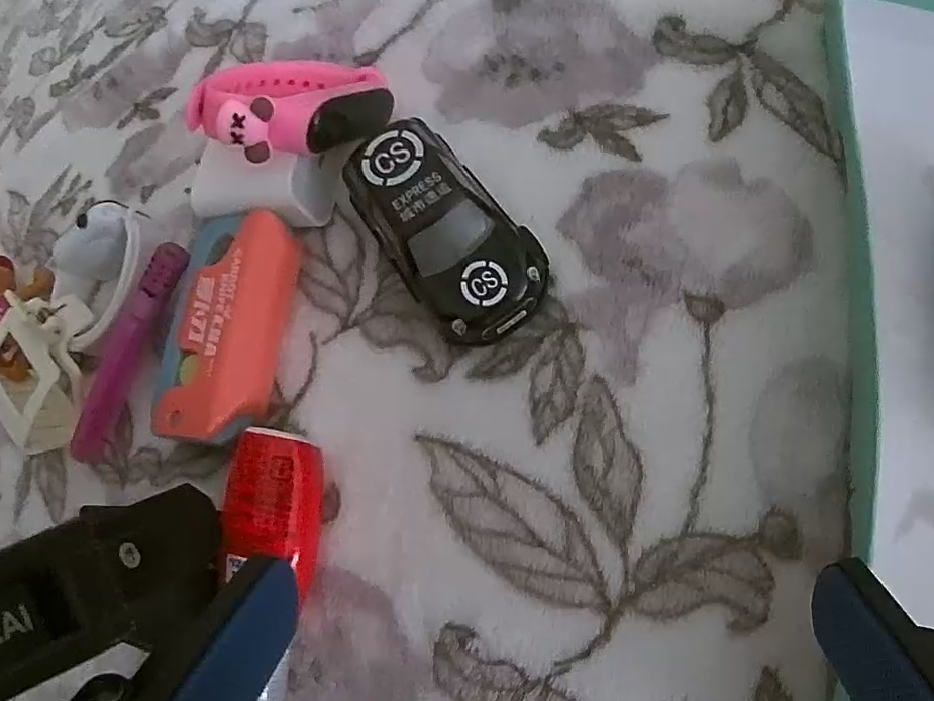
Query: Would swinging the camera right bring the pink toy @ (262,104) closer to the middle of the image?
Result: No
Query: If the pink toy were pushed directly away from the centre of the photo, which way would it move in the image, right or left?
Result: Left
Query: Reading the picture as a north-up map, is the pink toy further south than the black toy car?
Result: No
